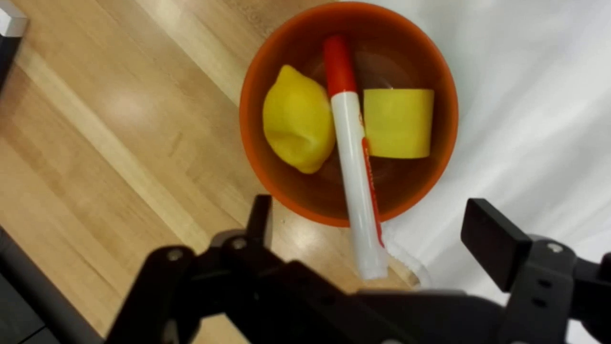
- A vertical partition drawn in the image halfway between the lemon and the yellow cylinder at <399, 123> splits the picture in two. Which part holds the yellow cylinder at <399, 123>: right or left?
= right
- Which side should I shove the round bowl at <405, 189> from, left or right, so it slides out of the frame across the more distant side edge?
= right
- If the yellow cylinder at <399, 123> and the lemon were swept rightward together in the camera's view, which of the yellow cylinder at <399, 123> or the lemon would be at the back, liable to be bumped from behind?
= the lemon
